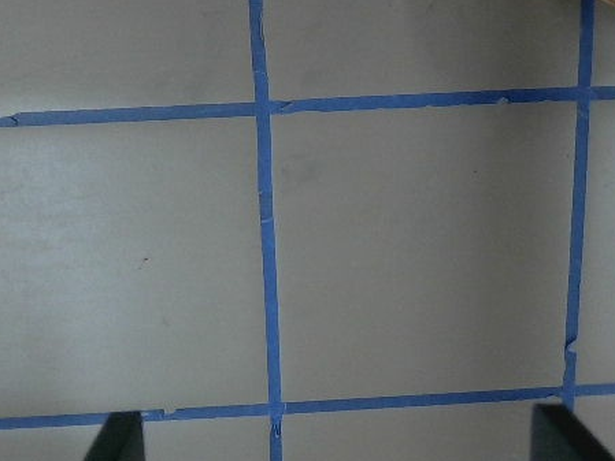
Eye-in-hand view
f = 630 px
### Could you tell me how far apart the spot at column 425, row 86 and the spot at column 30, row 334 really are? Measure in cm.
35.3

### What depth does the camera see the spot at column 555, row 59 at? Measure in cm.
46.0

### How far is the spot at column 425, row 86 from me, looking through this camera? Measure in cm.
45.8

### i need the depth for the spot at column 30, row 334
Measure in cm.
48.8

